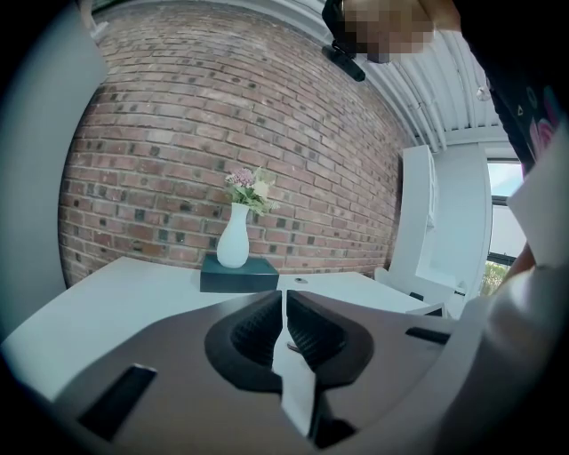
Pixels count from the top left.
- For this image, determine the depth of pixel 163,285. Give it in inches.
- It's about 11.9 inches away.
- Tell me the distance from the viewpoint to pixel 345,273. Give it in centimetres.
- Close to 78.2 centimetres.
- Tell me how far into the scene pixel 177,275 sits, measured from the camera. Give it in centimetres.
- The depth is 37.8 centimetres.
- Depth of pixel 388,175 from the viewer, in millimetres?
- I'd say 990 millimetres.
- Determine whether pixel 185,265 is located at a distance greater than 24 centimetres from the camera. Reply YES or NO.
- YES
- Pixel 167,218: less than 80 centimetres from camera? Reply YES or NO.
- YES
